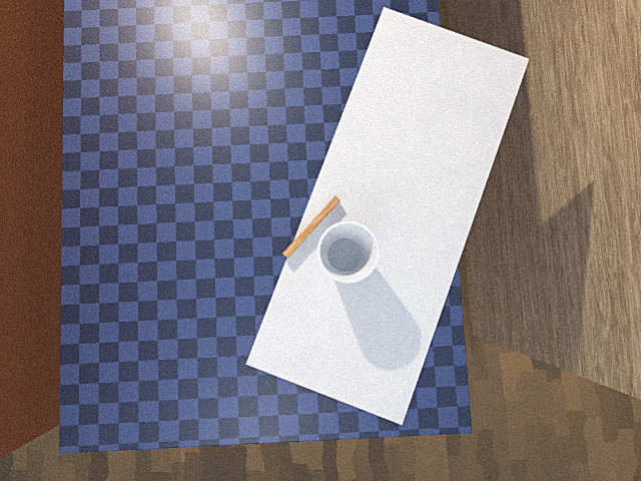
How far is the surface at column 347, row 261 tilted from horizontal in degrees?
0
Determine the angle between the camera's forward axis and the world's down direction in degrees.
5
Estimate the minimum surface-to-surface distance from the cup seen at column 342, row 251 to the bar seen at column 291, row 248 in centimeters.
3
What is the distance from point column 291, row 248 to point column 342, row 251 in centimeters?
7
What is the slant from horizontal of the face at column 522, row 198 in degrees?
90
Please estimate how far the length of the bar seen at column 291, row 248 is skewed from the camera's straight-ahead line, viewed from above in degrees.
42
